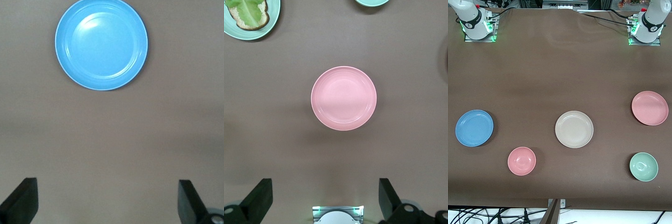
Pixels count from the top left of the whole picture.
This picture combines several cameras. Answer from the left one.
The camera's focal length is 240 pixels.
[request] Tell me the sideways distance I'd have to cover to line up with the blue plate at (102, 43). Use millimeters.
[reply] 37 millimeters to the left
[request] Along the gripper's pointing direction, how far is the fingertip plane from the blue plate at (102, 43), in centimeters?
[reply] 38.2 centimeters
